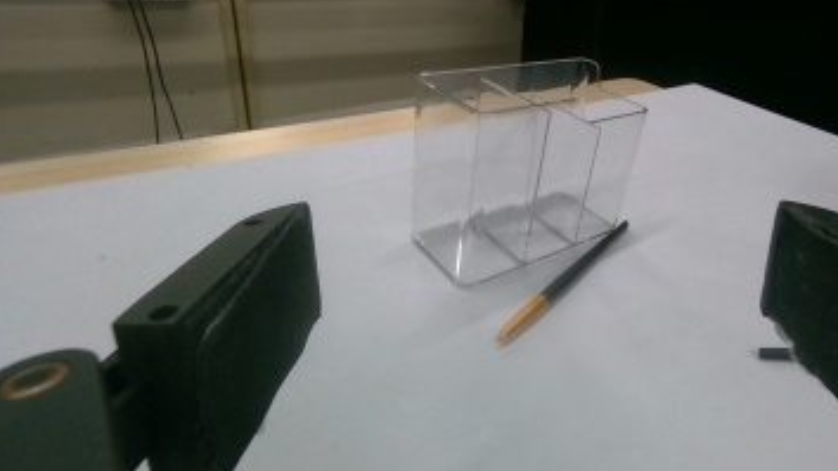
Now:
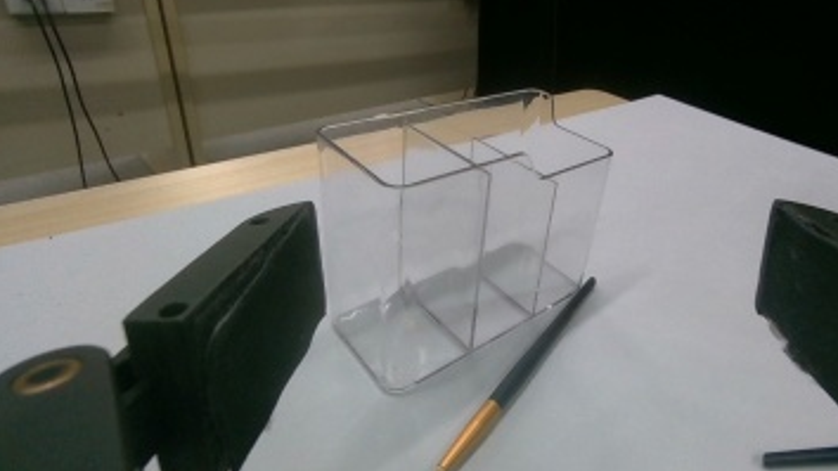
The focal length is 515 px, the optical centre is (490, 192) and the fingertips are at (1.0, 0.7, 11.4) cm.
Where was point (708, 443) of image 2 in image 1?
[714, 341]
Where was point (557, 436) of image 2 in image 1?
[593, 325]
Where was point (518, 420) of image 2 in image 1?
[561, 313]
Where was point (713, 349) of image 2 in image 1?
[726, 280]
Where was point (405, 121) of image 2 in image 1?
[480, 73]
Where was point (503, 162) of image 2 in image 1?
[559, 104]
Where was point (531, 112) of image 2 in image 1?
[581, 76]
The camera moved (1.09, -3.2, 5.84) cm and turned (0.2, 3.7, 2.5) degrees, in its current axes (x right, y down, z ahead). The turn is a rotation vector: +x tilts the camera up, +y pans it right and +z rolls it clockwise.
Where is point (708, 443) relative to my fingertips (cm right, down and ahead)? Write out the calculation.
In image 1: (714, 341)
Lens distortion: small
Without the rotation = (714, 341) rotated by (-0.2, -3.7, -2.5) degrees = (682, 330)
Parallax in y = 330 - 443 = -113 px
Pixels from centre = 330 - 192 = 138 px
Depth = (focal length · move down - pixels from centre · move ahead) / parallax = (515 · (-3.2) - 138 · 5.84) / (-113) = (-1648 - 805.92) / (-113) = -2453.92 / (-113) = 21.7 cm
Right of the camera ≈ 9.3 cm
Down from the camera ≈ 10.8 cm
From the fingertips = (right, down, depth) - fingertips = (9.3, 10.8, 21.7) - (1.0, 0.7, 11.4) = (8.3, 10.1, 10.3) cm
Between the fingers? no
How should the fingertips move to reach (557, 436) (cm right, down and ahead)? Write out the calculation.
In image 1: (593, 325)
Lens distortion: small
Without the rotation = (593, 325) rotated by (-0.2, -3.7, -2.5) degrees = (565, 322)
Parallax in y = 322 - 436 = -114 px
Pixels from centre = 322 - 192 = 130 px
Depth = (focal length · move down - pixels from centre · move ahead) / parallax = (515 · (-3.2) - 130 · 5.84) / (-114) = (-1648 - 759.2) / (-114) = -2407.2 / (-114) = 21.1 cm
Right of the camera = (x - centre x) · depth / focal length = (557 - 490) · 21.1 / 515 = 2.7 cm
Down from the camera = (y - centre y) · depth / focal length = (436 - 192) · 21.1 / 515 = 10.0 cm
From the fingertips = (right, down, depth) - fingertips = (2.7, 10.0, 21.1) - (1.0, 0.7, 11.4) = (1.7, 9.3, 9.7) cm
Between the fingers? no
